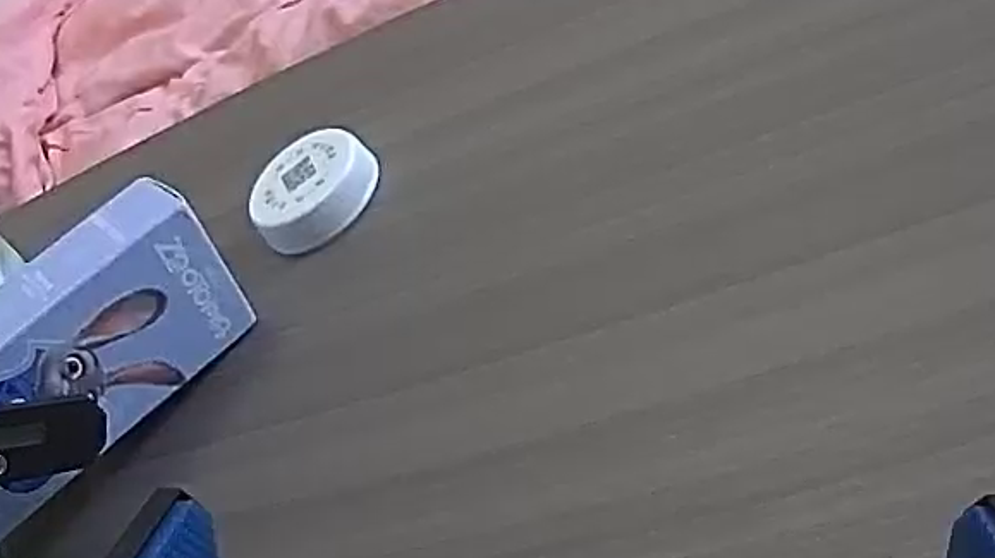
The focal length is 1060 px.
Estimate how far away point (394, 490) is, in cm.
22.0
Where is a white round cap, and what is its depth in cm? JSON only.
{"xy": [320, 184], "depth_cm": 28.7}
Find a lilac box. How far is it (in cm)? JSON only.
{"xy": [129, 301], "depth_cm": 25.0}
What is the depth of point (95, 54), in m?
0.793
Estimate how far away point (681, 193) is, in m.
0.240
